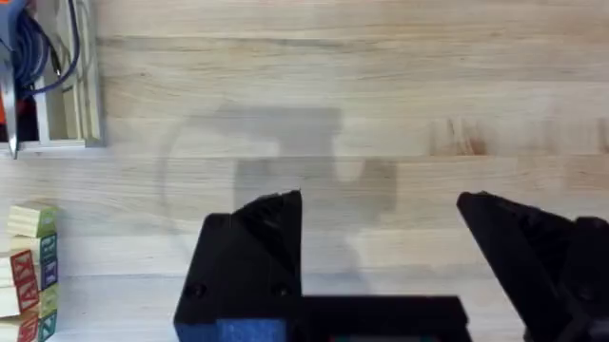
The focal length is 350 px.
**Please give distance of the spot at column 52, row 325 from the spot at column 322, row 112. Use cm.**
39.9 centimetres

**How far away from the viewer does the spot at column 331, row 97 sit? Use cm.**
41.0 centimetres

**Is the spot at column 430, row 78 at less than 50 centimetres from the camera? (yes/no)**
yes

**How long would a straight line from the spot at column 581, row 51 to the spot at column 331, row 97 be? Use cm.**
31.7 centimetres

